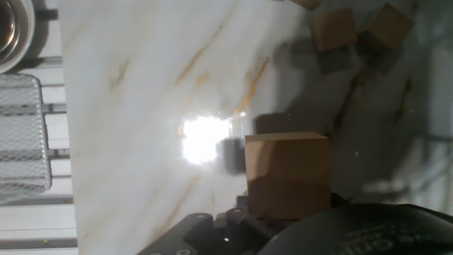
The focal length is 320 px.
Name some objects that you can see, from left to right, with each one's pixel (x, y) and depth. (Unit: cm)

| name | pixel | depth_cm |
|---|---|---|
| round metal bowl | [23, 10] | 29.1 |
| metal wire basket | [25, 171] | 31.7 |

